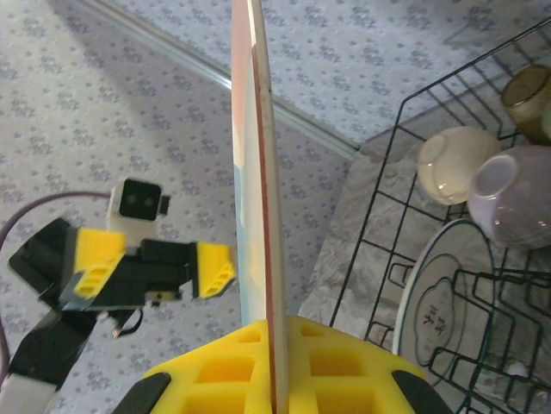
> need distance the olive-brown cup @ column 527, row 96 to the lilac bowl @ column 512, row 194
Answer in millimeters. Roughly is fine.
104 mm.
> need distance pixel column 129, row 197 to the small cream bowl @ column 452, row 166
Answer in millimeters. Roughly is fine.
394 mm.
> need distance the white plate @ column 435, row 315 to pixel column 189, row 374
Answer in millimeters. Roughly is fine.
322 mm.
> need distance pixel column 195, row 91 to pixel column 225, row 153
Answer in millimeters. Roughly is fine.
171 mm.
> need distance pixel column 479, row 24 to pixel column 449, row 270
Answer in millimeters. Roughly is fine.
388 mm.
